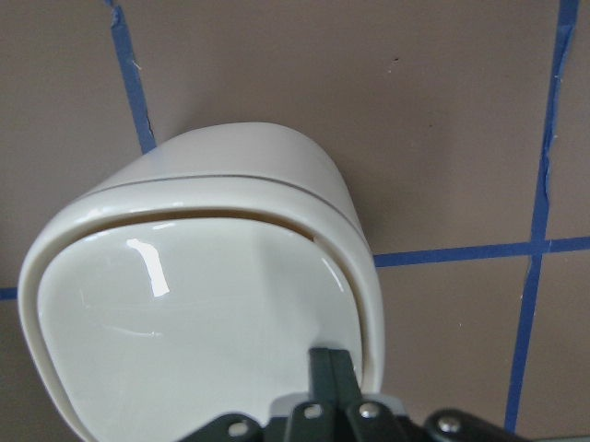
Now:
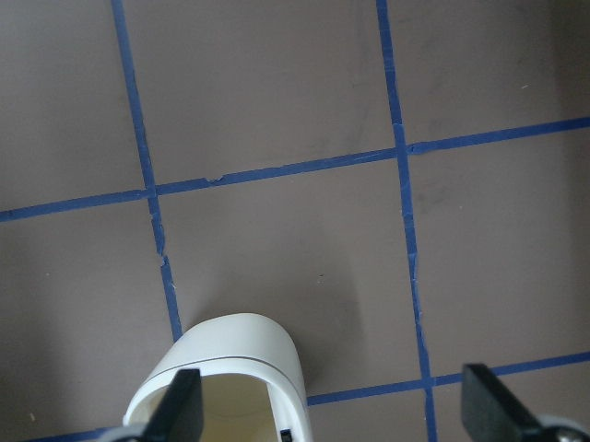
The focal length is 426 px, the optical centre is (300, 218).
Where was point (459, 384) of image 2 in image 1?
[585, 252]
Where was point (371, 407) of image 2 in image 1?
[446, 277]
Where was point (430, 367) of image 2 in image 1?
[547, 226]
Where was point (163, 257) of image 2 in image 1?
[114, 8]
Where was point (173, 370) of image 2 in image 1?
[113, 191]
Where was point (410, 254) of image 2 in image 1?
[562, 26]
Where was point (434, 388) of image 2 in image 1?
[546, 255]
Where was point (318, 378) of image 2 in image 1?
[372, 232]
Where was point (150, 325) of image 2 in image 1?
[105, 135]
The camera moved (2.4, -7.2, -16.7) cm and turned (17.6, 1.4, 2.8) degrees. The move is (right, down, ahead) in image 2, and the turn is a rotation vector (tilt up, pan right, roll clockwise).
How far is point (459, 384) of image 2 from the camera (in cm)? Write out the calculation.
Same point in image 1: (585, 252)
Lens distortion: small
Without the rotation = (585, 252) rotated by (-17.6, -1.4, -2.8) degrees = (594, 375)
Parallax in x = 594 - 459 = 135 px
Pixels from centre = 594 - 300 = 294 px
Depth = (focal length * move right - pixels from centre * move ahead) / parallax = (426 * 2.4 - 294 * (-16.7)) / 135 = (1022.4 - (-4909.8)) / 135 = 5932.2 / 135 = 43.9 cm
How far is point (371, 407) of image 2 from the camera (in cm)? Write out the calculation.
Same point in image 1: (446, 277)
Lens distortion: small
Without the rotation = (446, 277) rotated by (-17.6, -1.4, -2.8) degrees = (454, 412)
Parallax in x = 454 - 371 = 83 px
Pixels from centre = 454 - 300 = 154 px
Depth = (focal length * move right - pixels from centre * move ahead) / parallax = (426 * 2.4 - 154 * (-16.7)) / 83 = (1022.4 - (-2571.8)) / 83 = 3594.2 / 83 = 43.3 cm
